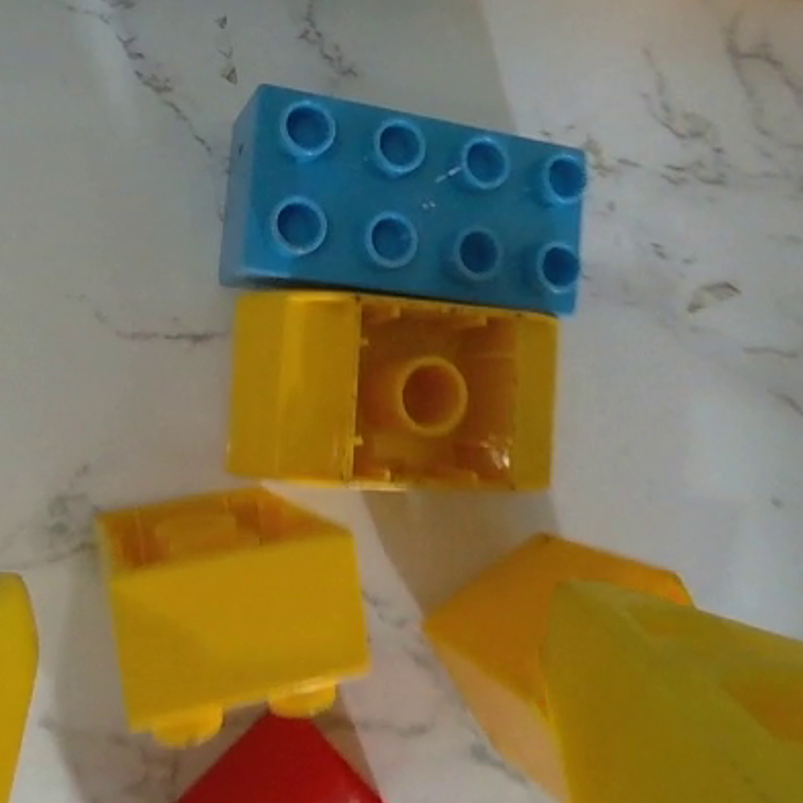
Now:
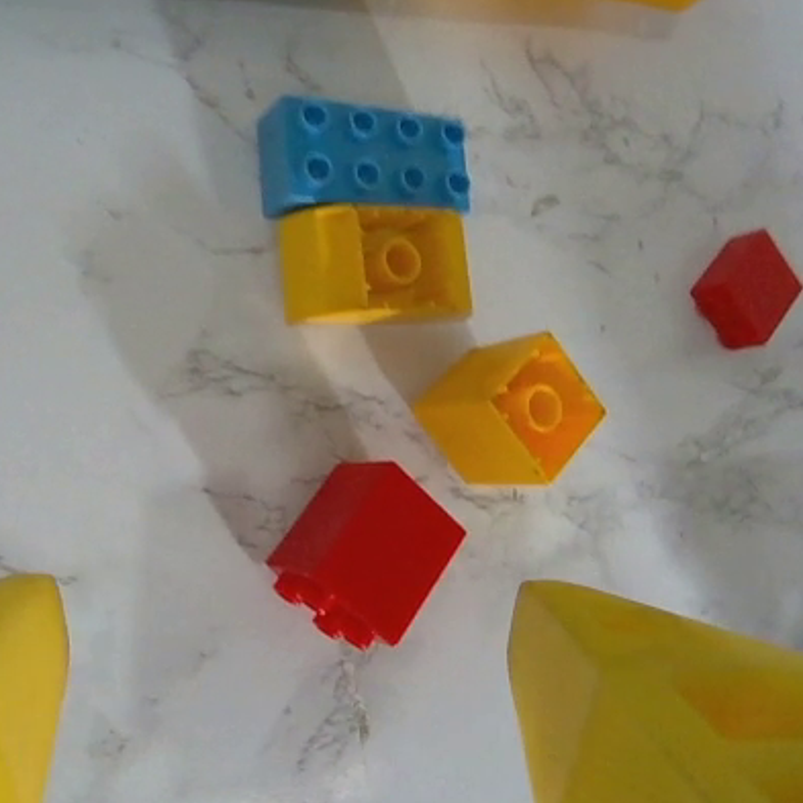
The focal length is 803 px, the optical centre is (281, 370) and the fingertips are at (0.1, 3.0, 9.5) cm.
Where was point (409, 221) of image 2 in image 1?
[457, 326]
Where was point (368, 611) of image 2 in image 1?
out of view
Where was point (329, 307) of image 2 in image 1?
[284, 468]
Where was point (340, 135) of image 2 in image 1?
[352, 166]
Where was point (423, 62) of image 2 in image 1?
[545, 43]
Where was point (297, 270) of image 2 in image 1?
[248, 390]
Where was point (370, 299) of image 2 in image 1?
[358, 463]
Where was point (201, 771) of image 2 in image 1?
out of view
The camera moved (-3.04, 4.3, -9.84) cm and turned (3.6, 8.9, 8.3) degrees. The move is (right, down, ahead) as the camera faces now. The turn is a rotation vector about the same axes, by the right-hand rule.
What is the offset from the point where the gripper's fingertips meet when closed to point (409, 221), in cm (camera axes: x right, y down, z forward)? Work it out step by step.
In image 1: (457, 326)
Lens distortion: small
With the camera's turn undone = (457, 326) rotated by (-3.6, -8.9, -8.3) degrees = (325, 361)
Shift in y = 361 − 221 = 140 px
Pixels from centre = 361 − 370 = -9 px
Depth = (focal length × move down − pixels from centre × move ahead) / shift = (803 × 4.3 − (-9) × (-9.84)) / 140 = (3452.9 − 88.56) / 140 = 3364.34 / 140 = 24.0 cm
Right of the camera = (x − centre x) × depth / focal length = (409 − 281) × 24.0 / 803 = 3.8 cm
Down from the camera = (y − centre y) × depth / focal length = (221 − 370) × 24.0 / 803 = -4.5 cm
From the fingertips = (right, down, depth) − fingertips = (3.8, -4.5, 24.0) − (0.1, 3.0, 9.5) = (3.7, -7.5, 14.5) cm
Between the fingers? no
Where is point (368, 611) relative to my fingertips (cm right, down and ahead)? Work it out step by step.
In image 1: out of view, so can't triangulate
Estimated depth ≈ 20.6 cm
Right of the camera = (x − centre x) × depth / focal length = (368 − 281) × 20.6 / 803 = 2.2 cm
Down from the camera = (y − centre y) × depth / focal length = (611 − 370) × 20.6 / 803 = 6.2 cm
From the fingertips = (right, down, depth) − fingertips = (2.2, 6.2, 20.6) − (0.1, 3.0, 9.5) = (2.1, 3.2, 11.1) cm
Between the fingers? no
